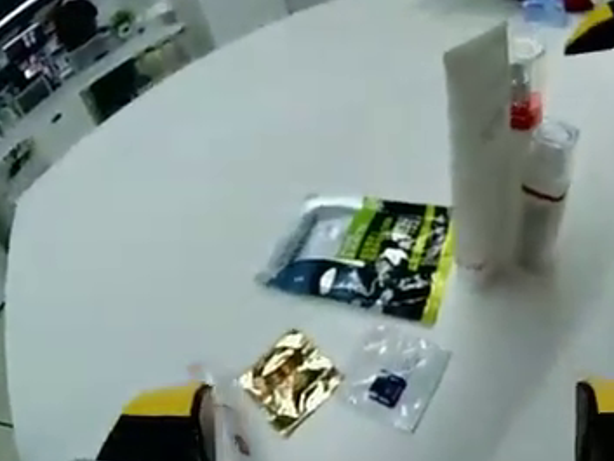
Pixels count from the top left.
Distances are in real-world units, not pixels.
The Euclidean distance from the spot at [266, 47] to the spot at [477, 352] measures 86.9 cm.
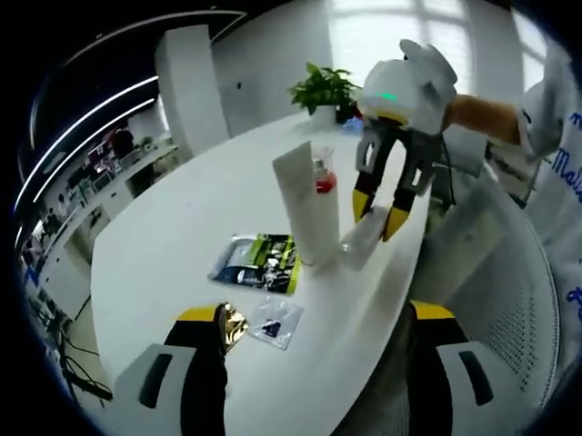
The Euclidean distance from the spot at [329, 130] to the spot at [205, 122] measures 222.3 cm.
